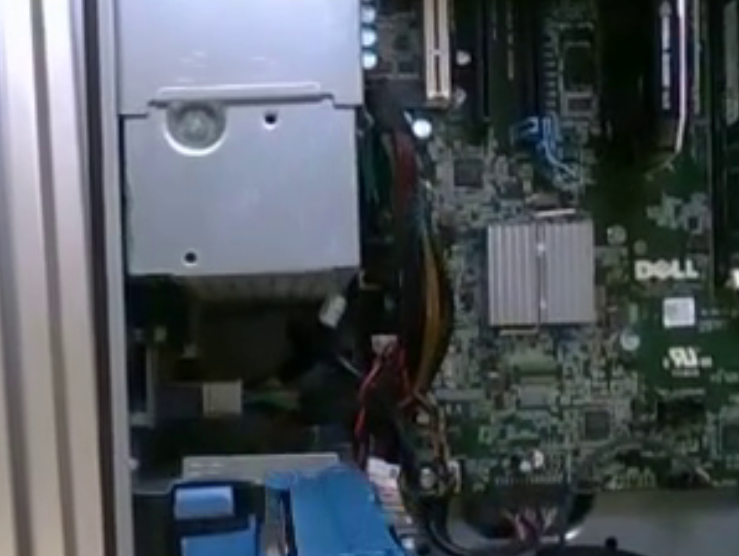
Out of the point at (177, 311) and the point at (415, 276), which is closer in? The point at (177, 311).
So how far away from us is the point at (601, 286) in this picture? 42.4cm.
For the point at (340, 259) and the point at (514, 274), which is farther from the camera? The point at (514, 274).
Say the depth of the point at (445, 296). 35.1cm.
